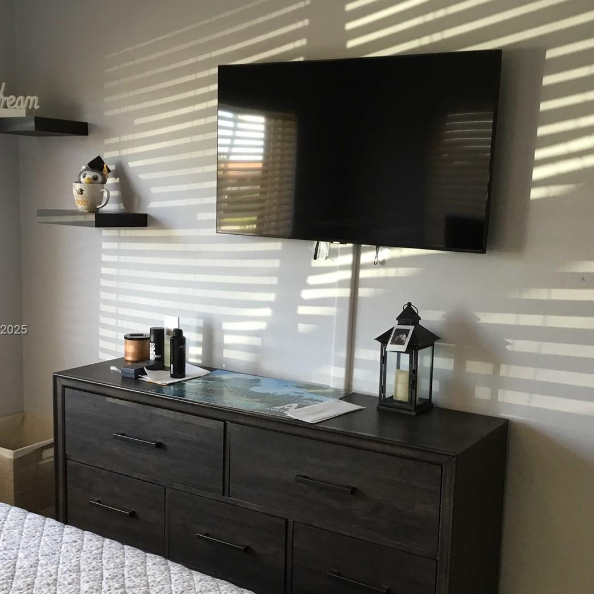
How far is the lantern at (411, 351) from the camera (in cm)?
249.3
